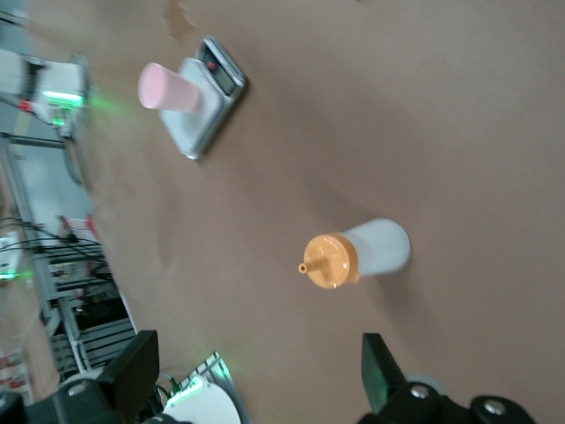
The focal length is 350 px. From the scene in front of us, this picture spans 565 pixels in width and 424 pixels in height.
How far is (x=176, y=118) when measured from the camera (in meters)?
0.705

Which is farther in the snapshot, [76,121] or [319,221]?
[76,121]

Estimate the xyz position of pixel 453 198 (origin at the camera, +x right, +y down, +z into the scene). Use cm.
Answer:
(20.6, -1.6, 41.5)

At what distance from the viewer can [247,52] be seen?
2.056 feet

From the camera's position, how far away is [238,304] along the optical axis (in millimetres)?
654

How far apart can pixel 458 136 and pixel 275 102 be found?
30.0 centimetres

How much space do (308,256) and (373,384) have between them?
0.756 ft

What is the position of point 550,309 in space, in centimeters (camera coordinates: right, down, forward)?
(28.0, 10.2, 35.6)

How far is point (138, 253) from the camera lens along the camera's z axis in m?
0.877

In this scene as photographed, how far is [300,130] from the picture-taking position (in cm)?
55.6

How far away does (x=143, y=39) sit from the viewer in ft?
2.790

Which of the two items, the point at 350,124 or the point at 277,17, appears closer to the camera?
the point at 350,124

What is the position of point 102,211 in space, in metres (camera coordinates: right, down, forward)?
(-0.515, -0.001, 0.997)

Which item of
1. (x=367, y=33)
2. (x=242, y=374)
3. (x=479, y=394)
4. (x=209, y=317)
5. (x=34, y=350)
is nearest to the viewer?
(x=479, y=394)

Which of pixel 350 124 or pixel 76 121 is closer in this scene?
pixel 350 124

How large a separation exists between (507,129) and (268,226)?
0.373 metres

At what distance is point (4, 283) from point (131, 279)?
130.2 cm

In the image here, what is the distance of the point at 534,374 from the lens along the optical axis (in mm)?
366

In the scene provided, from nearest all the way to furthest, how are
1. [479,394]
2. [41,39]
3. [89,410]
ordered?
[89,410]
[479,394]
[41,39]

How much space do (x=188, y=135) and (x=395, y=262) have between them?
46.4 cm

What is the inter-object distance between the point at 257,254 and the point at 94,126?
0.727m

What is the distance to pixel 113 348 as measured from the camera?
1.530 meters

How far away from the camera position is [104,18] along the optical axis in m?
0.975
